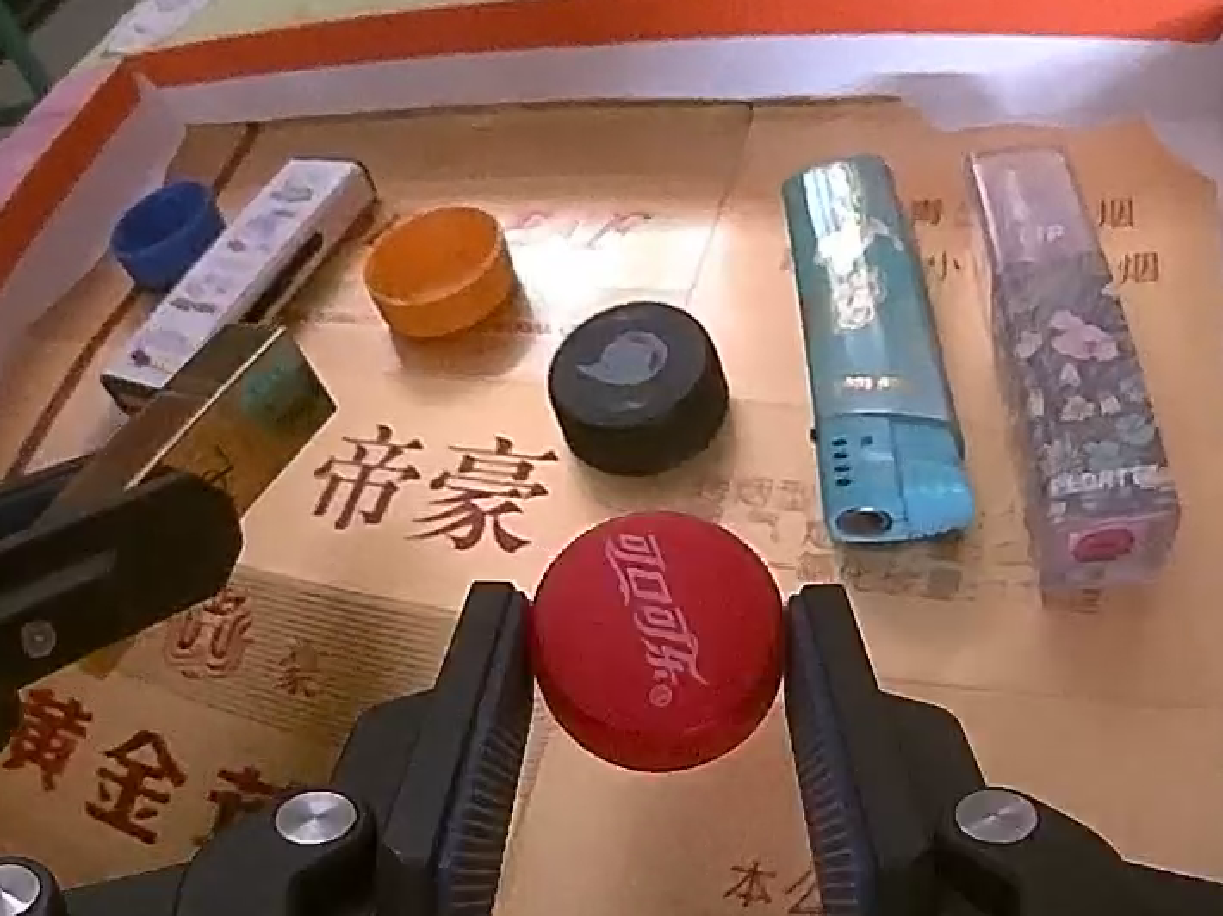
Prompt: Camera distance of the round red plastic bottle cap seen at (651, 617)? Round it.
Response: ~12 centimetres

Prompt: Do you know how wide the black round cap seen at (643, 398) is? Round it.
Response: ~3 centimetres

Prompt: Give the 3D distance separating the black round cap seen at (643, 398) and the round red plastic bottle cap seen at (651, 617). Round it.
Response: ~6 centimetres

